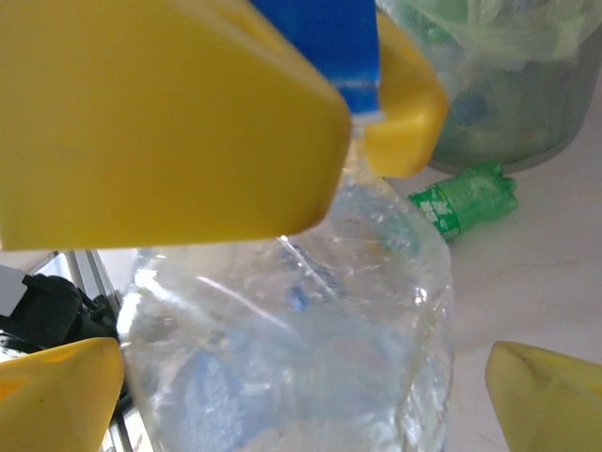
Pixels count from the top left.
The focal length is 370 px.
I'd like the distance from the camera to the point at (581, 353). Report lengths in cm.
30 centimetres
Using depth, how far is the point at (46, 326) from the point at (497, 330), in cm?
45 centimetres
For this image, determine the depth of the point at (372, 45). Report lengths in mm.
67 millimetres
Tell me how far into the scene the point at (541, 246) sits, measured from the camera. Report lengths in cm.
36 centimetres
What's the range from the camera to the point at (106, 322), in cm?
51 centimetres
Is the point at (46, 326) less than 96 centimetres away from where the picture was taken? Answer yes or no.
Yes
